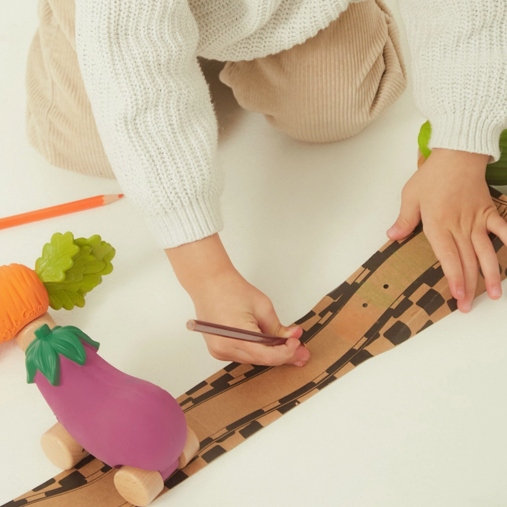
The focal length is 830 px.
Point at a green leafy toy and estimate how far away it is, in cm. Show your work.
Position in the image: (72, 267)
Edge pixels: (48, 295), (101, 239)
Apparent size = √((101 − 48)² + (295 − 239)²) = 77 px
Actual size ≈ 6.4 cm
Depth = focal length × actual size / apparent size = 830 × 6.4 / 77 = 69.0 cm
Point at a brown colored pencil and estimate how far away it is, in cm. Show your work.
Position in the image: (234, 332)
Edge pixels: (187, 323), (284, 341)
Apparent size = √((284 − 187)² + (341 − 323)²) = 99 px
Actual size ≈ 7.3 cm
Depth = focal length × actual size / apparent size = 830 × 7.3 / 99 = 61.2 cm
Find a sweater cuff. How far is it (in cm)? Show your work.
Position in the image: (187, 223)
Edge pixels: (154, 234), (220, 210)
Apparent size = √((220 − 154)² + (234 − 210)²) = 70 px
Actual size ≈ 5.6 cm
Depth = focal length × actual size / apparent size = 830 × 5.6 / 70 = 66.4 cm
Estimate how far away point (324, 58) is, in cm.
82.9
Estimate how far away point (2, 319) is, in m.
0.660
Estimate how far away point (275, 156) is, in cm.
86.2
